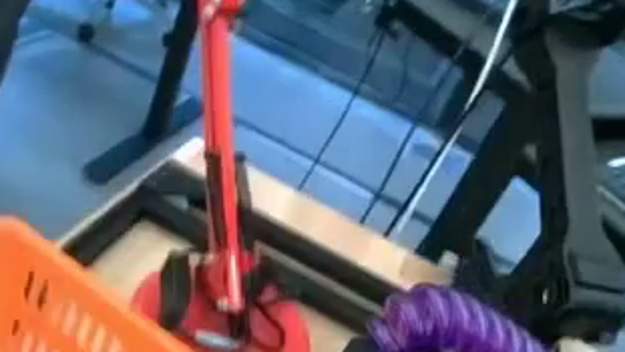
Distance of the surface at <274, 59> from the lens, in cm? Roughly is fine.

284

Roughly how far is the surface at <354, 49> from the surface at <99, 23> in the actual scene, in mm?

1059

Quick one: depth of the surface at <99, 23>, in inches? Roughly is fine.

92

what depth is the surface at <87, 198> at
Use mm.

1581

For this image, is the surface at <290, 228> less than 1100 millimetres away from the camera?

Yes.

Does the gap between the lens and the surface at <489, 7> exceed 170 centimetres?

No.

